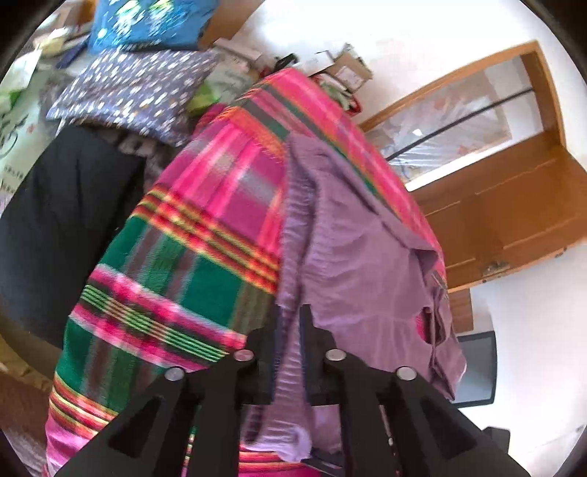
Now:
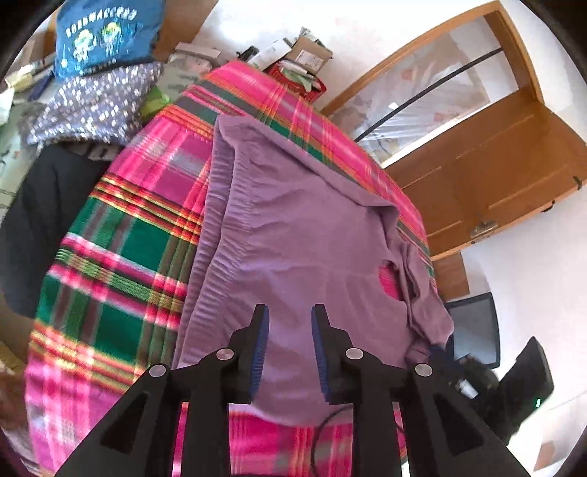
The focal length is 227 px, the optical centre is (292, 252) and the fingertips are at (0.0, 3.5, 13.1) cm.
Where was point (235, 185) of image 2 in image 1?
[318, 227]
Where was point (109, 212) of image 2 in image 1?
[162, 243]
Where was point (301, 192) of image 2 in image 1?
[366, 235]
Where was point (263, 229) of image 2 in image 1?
[339, 278]
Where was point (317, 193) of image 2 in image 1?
[376, 235]
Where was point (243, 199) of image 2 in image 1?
[324, 244]
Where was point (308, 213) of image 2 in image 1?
[370, 258]
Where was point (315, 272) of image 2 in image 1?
[375, 322]
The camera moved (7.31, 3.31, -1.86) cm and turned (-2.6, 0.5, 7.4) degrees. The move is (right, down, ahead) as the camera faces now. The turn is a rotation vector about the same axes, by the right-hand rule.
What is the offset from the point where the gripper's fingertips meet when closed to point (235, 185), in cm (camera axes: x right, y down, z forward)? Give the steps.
In image 1: (318, 227)
Lens distortion: small
Corrected for the turn = (318, 227) rotated by (2.6, -0.5, -7.4) degrees = (312, 214)
Shift in x = 312 − 235 = 77 px
Pixels from centre = 312 − 292 = 20 px
Depth = (focal length × move right − pixels from centre × move ahead) ÷ shift = (227 × 7.31 − 20 × (-1.86)) ÷ 77 = (1659.37 − (-37.2)) ÷ 77 = 1696.57 ÷ 77 = 22.0 cm
Right of the camera ≈ -6.0 cm
Down from the camera ≈ -6.9 cm
Offset = (right, down, depth) − fingertips = (-6.0, -6.9, 22.0) − (0.0, 3.5, 13.1) = (-6.0, -10.4, 8.9) cm
Between the fingers? no
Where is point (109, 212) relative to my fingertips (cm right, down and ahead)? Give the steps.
In image 1: (162, 243)
Lens distortion: too large to triangulate
Estimated depth ≈ 14.4 cm
Right of the camera ≈ -15.7 cm
Down from the camera ≈ -3.4 cm
Offset = (right, down, depth) − fingertips = (-15.7, -3.4, 14.4) − (0.0, 3.5, 13.1) = (-15.7, -6.9, 1.3) cm
Between the fingers? no
